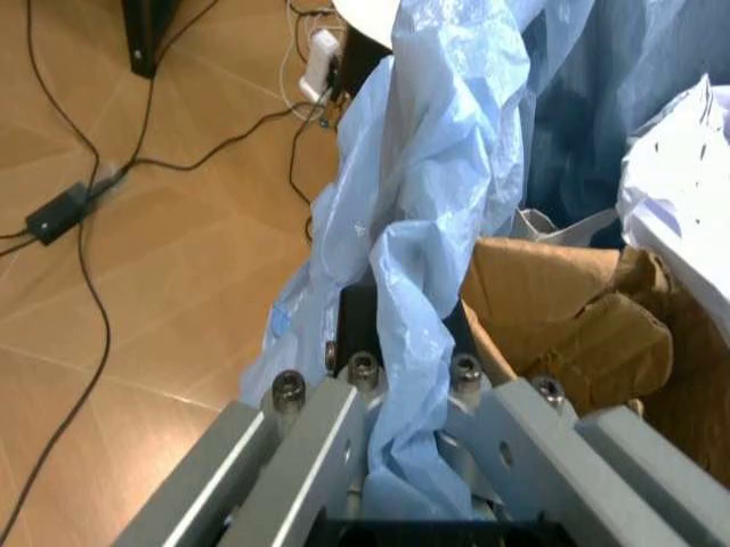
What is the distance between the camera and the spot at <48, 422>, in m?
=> 0.694 m
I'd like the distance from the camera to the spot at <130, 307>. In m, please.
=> 0.816 m
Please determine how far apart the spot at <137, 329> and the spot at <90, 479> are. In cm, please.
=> 23.1 cm
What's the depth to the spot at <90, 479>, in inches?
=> 27.0 in
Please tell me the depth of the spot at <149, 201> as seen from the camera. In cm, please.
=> 92.3 cm
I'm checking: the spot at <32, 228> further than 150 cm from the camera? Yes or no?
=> no
